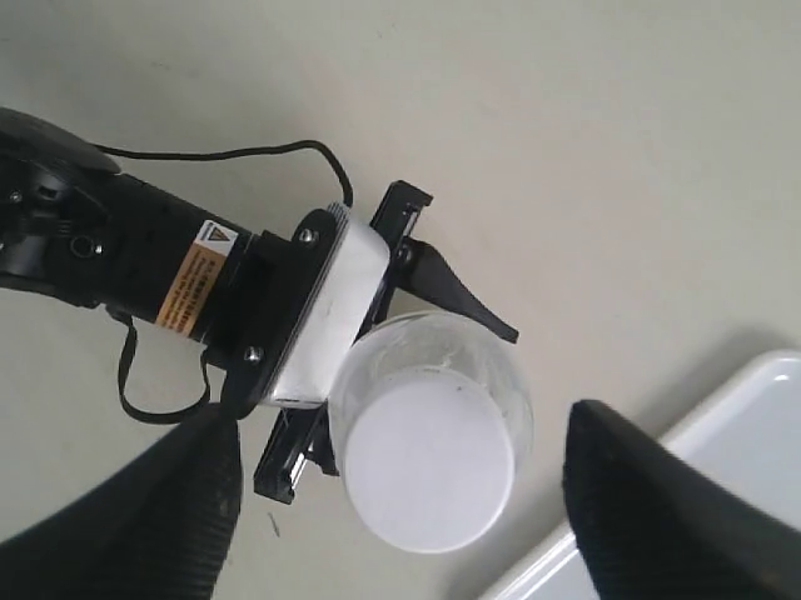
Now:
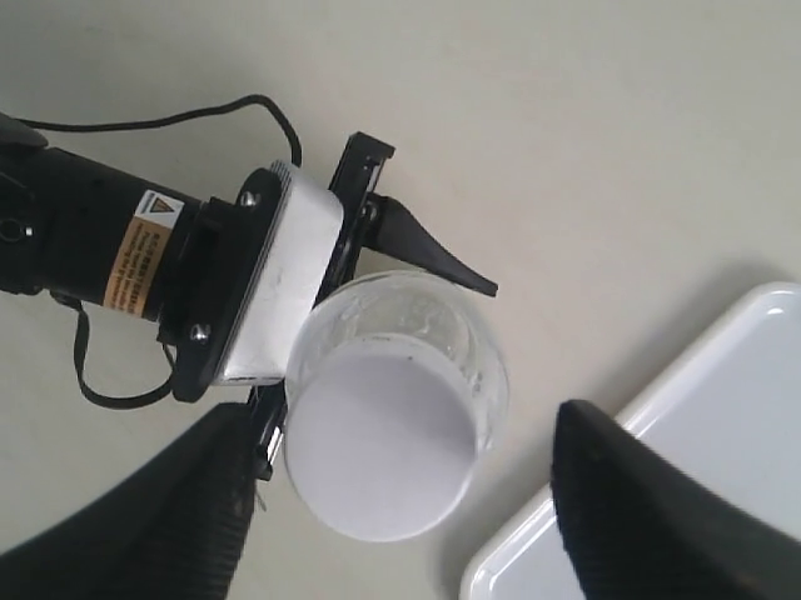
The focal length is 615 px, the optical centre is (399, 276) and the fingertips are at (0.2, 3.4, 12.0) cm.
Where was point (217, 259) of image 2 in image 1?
[272, 288]
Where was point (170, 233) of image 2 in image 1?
[225, 260]
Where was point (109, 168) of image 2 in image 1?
[175, 197]
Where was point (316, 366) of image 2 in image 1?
[363, 393]
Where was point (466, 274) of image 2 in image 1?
[490, 319]
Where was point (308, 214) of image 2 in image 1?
[359, 253]
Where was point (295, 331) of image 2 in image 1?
[340, 360]
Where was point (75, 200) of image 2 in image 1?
[144, 224]
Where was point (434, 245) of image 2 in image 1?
[463, 290]
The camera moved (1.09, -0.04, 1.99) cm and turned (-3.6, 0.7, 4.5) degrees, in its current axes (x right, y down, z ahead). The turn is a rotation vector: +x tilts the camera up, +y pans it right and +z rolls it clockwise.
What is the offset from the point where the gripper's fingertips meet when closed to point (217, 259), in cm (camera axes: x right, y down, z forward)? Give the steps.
Match in image 1: (272, 288)
Lens distortion: small
Without the rotation = (272, 288) rotated by (3.6, -0.7, -4.5) degrees = (264, 260)
Shift in x = 264 - 217 = 47 px
Pixels from centre = 264 - 399 = -135 px
Depth = (focal length · move right - pixels from centre · move ahead) / shift = (615 · 1.09 - (-135) · 1.99) / 47 = (670.35 - (-268.65)) / 47 = 939 / 47 = 20.0 cm
Right of the camera = (x - centre x) · depth / focal length = (217 - 399) · 20.0 / 615 = -5.9 cm
Down from the camera = (y - centre y) · depth / focal length = (259 - 276) · 20.0 / 615 = -0.6 cm
Offset = (right, down, depth) - fingertips = (-5.9, -0.6, 20.0) - (0.2, 3.4, 12.0) = (-6.1, -4.0, 8.0) cm
If I closed now, would that point be between the fingertips? no
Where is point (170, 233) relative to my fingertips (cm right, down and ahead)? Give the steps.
Match in image 1: (225, 260)
Lens distortion: small
Without the rotation = (225, 260) rotated by (3.6, -0.7, -4.5) degrees = (214, 235)
Shift in x = 214 - 170 = 44 px
Pixels from centre = 214 - 399 = -185 px
Depth = (focal length · move right - pixels from centre · move ahead) / shift = (615 · 1.09 - (-185) · 1.99) / 44 = (670.35 - (-368.15)) / 44 = 1038.5 / 44 = 23.6 cm
Right of the camera = (x - centre x) · depth / focal length = (170 - 399) · 23.6 / 615 = -8.8 cm
Down from the camera = (y - centre y) · depth / focal length = (233 - 276) · 23.6 / 615 = -1.7 cm
Offset = (right, down, depth) - fingertips = (-8.8, -1.7, 23.6) - (0.2, 3.4, 12.0) = (-9.0, -5.1, 11.6) cm
If I closed now, would that point be between the fingertips? no
